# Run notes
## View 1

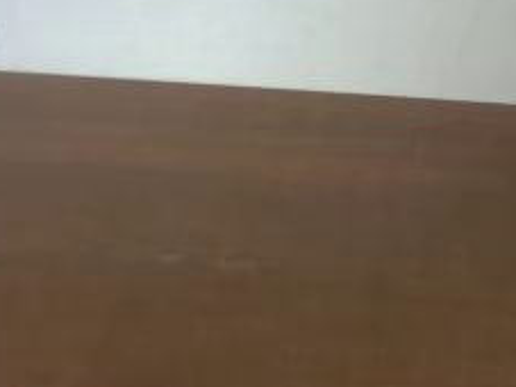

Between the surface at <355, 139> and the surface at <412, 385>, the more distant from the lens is the surface at <355, 139>.
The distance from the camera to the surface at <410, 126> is 56.8 cm.
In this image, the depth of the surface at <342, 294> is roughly 39.5 cm.
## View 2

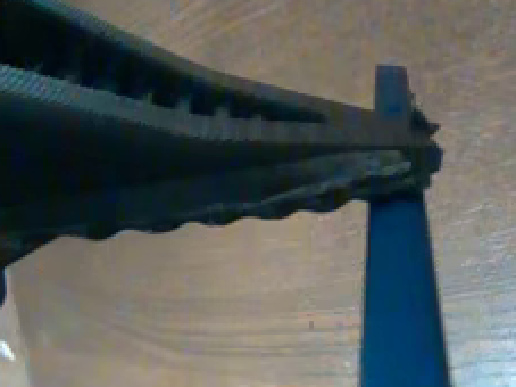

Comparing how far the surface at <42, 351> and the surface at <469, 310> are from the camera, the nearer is the surface at <469, 310>.
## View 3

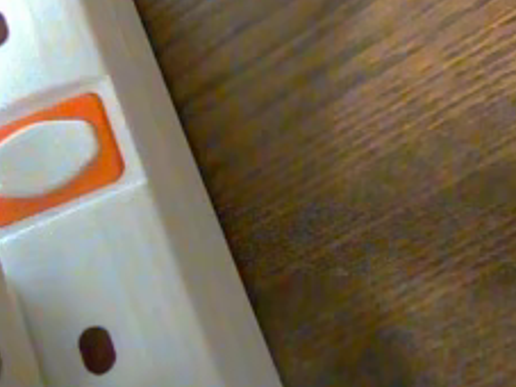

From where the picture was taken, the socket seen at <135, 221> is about 11.6 cm away.
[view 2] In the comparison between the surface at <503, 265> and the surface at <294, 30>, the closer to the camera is the surface at <503, 265>.
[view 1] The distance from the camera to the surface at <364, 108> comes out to 60.0 cm.
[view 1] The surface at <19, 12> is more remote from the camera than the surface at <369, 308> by 27.2 cm.
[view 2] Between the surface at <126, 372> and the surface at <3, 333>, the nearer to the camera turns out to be the surface at <126, 372>.
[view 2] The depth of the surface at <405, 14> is 26.6 cm.
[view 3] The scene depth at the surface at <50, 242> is 11.9 cm.
